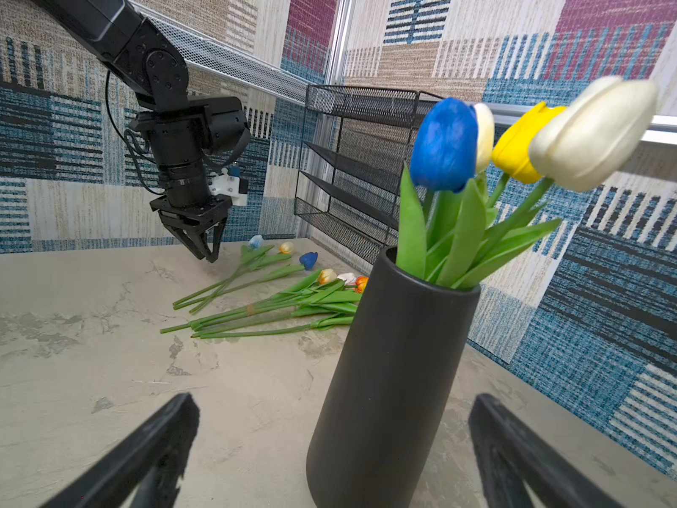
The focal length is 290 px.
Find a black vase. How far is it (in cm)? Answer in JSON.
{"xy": [393, 378], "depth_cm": 18.7}
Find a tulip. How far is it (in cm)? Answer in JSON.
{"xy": [587, 142], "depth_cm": 11.9}
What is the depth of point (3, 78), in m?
0.453
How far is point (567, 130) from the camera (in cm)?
12.2
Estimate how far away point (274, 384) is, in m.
0.355
